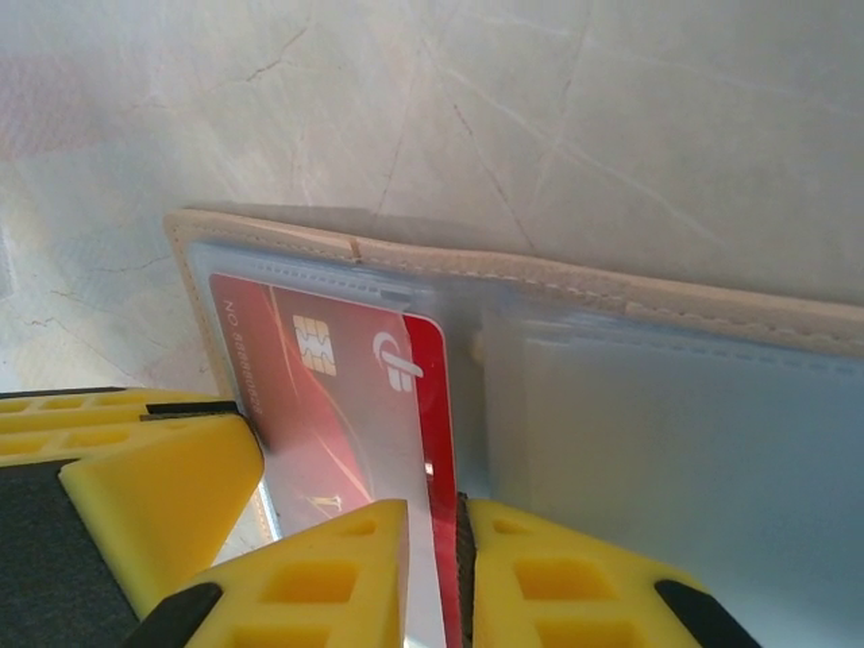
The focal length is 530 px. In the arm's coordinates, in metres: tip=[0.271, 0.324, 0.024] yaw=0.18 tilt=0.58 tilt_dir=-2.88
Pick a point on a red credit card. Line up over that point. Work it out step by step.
Red credit card: pixel (340, 378)
Spot straight below the gripper: (452, 503)
Gap right in the image ≈ -0.025 m
Gap up in the image ≈ 0.019 m
Image right, in the arm's axes = (cos(yaw), sin(yaw)) = (cos(0.18), sin(0.18)) = (0.984, 0.179)
Image up, in the arm's axes = (-sin(yaw), cos(yaw)) = (-0.179, 0.984)
Move = gap right × image right + gap up × image up = -0.025 × (0.984, 0.179) + 0.019 × (-0.179, 0.984) = (-0.028, 0.014) m
New position = tip + move = (0.271, 0.324) + (-0.028, 0.014) = (0.243, 0.338) m
Length of the move = √((-0.028)² + 0.014²) = 0.031 m
Lined up already (within 0.02 m)? 0.031 ≥ 0.02, so no
